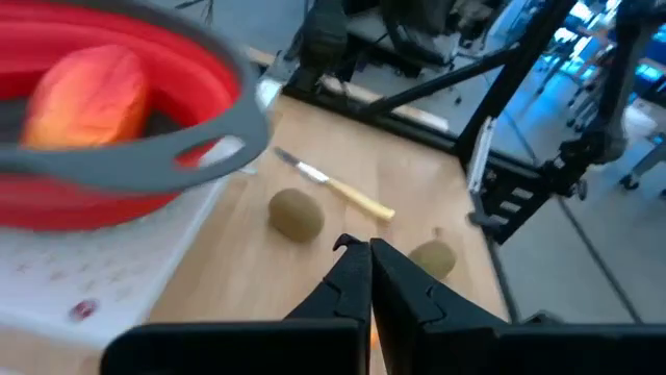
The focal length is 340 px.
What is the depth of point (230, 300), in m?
0.330
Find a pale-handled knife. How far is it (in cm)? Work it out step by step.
Position in the image: (355, 196)
Edge pixels: (274, 152), (391, 217)
Apparent size = sqrt((391 - 274)^2 + (217 - 152)^2) = 134 px
Physical size: about 20.8 cm
Depth = focal length * physical size / apparent size = 340 * 20.8 / 134 = 52.8 cm
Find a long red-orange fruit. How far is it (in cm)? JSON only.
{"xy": [88, 100], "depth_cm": 18.4}
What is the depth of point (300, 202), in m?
0.404
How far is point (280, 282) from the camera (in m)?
0.364
